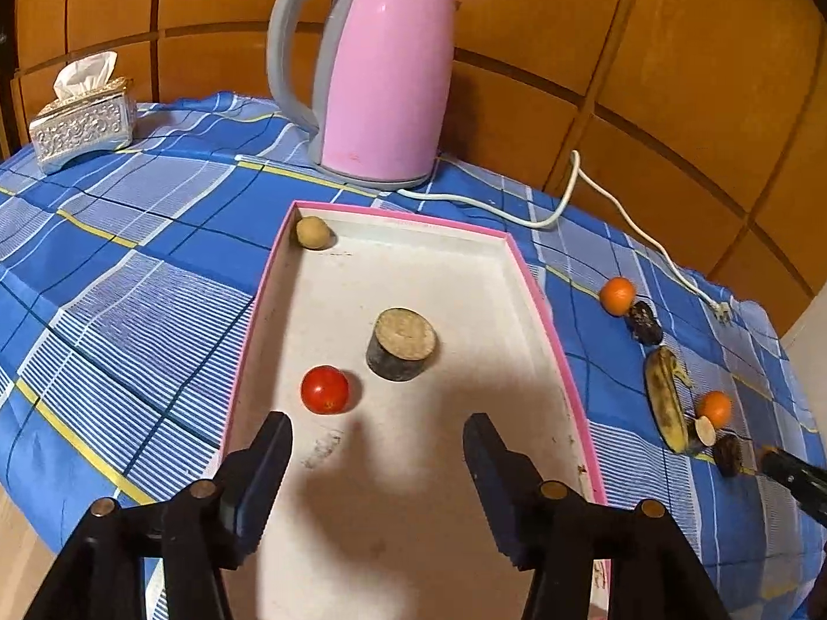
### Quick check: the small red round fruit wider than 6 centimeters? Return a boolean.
false

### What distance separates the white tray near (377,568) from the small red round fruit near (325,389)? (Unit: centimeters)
roughly 9.3 centimeters

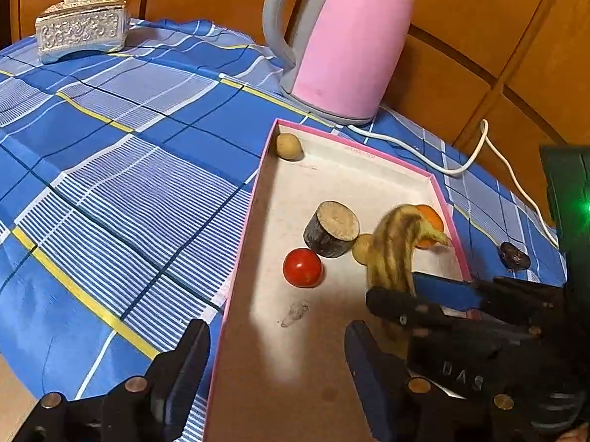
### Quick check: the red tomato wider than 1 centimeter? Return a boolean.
true

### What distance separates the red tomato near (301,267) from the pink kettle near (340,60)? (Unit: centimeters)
roughly 26.3 centimeters

